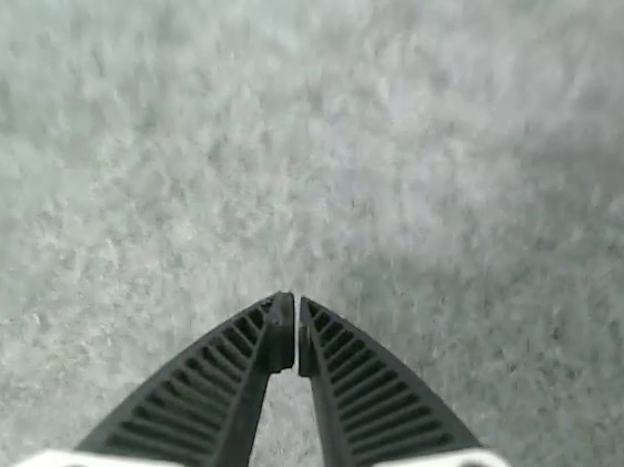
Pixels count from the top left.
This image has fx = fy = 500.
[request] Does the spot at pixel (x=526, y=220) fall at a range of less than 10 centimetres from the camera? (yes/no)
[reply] No
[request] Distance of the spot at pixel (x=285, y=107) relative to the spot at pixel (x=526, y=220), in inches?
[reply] 3.9 inches
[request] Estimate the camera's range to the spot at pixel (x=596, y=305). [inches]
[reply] 6.6 inches
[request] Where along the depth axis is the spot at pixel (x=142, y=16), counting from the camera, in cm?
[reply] 20.8 centimetres
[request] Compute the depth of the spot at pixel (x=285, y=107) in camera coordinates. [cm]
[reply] 19.4 centimetres
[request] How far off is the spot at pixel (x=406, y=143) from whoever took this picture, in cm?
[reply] 18.7 centimetres
